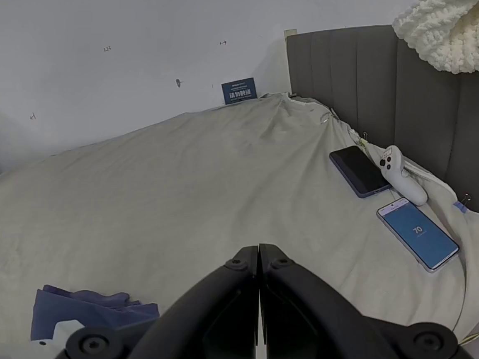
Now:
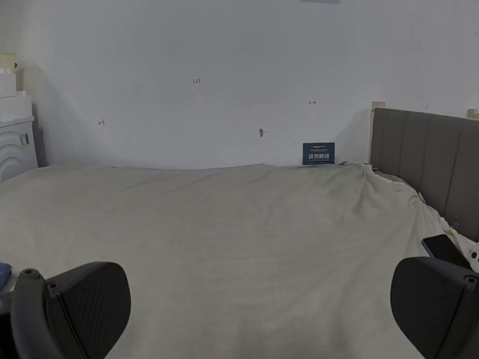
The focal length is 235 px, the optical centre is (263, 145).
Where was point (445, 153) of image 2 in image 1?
[347, 65]
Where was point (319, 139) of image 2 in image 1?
[237, 77]
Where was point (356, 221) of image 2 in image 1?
[262, 146]
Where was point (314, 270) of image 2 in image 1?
[215, 199]
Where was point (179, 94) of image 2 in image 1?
[94, 66]
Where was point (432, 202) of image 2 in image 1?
[345, 116]
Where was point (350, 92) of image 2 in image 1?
[260, 25]
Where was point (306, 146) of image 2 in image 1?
[225, 86]
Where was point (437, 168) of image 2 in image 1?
[342, 81]
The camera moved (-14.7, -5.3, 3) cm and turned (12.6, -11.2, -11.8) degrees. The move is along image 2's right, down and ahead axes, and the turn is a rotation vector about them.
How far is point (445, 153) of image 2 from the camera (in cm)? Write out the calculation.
Match in image 1: (347, 65)
Lens distortion: too large to triangulate
Depth ≈ 55.6 cm
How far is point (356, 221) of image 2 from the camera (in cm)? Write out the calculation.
Match in image 1: (262, 146)
Lens distortion: too large to triangulate
Depth ≈ 60.4 cm
